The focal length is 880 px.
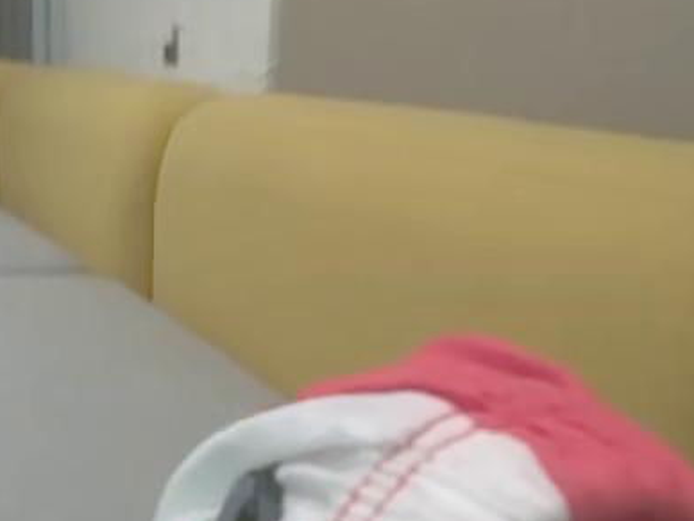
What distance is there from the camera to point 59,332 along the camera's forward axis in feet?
3.644

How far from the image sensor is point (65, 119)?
1.936 meters

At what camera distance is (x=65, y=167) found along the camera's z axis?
192.4 cm

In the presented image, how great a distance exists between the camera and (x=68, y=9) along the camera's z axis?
9.948 ft

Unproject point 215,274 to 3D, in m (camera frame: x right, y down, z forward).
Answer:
(-0.200, 0.023, 1.346)

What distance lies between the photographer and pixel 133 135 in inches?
63.99

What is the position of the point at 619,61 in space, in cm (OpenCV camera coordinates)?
(32.8, -23.4, 113.4)

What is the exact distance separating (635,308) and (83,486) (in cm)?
46.4

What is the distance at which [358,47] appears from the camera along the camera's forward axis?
1600 millimetres

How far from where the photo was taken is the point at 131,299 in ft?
4.510

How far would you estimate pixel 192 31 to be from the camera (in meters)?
2.169

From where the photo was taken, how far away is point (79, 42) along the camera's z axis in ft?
9.640

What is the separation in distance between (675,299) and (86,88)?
60.12 inches

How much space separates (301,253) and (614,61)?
0.444 meters

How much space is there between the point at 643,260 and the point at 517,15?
0.662 meters

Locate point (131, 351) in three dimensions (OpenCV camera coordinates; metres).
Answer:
(-0.269, 0.113, 1.082)

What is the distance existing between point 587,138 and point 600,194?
137 mm
